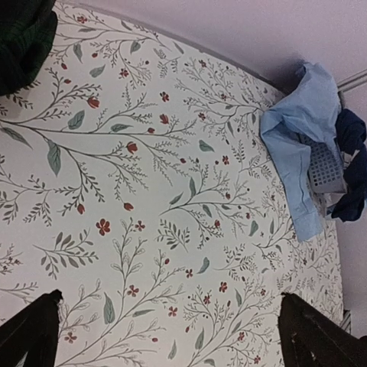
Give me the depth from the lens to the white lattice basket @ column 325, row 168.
57.3cm

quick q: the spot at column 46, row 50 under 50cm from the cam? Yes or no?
yes

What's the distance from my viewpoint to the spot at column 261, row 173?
48.7cm

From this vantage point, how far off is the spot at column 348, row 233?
71.0cm

